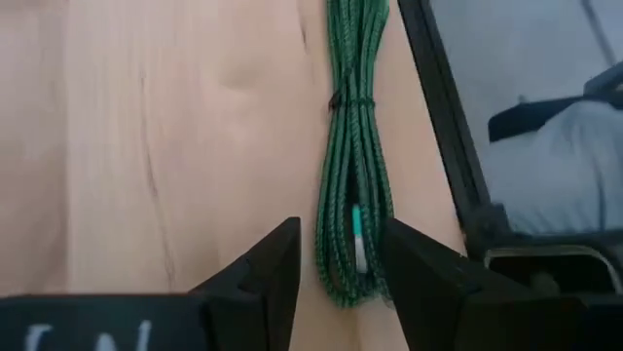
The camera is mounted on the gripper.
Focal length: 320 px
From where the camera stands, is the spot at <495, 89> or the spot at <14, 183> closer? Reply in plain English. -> Between the spot at <495, 89> and the spot at <14, 183>, the one that comes first in depth is the spot at <14, 183>.
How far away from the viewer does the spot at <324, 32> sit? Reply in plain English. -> Seen from the camera, the spot at <324, 32> lies at a depth of 14.4cm.
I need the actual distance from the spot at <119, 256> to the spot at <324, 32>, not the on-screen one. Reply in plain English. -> Taking depth into account, the spot at <119, 256> and the spot at <324, 32> are 12.2cm apart.
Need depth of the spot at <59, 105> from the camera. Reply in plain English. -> The depth of the spot at <59, 105> is 10.7cm.
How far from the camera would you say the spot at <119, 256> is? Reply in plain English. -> The spot at <119, 256> sits 10.1cm from the camera.
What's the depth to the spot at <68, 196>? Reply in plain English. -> Along the camera's viewing axis, the spot at <68, 196> is 10.1cm out.
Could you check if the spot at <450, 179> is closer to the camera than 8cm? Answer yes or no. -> no
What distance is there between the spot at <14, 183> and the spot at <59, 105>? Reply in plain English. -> As the crow flies, the spot at <14, 183> to the spot at <59, 105> is 2.9cm.
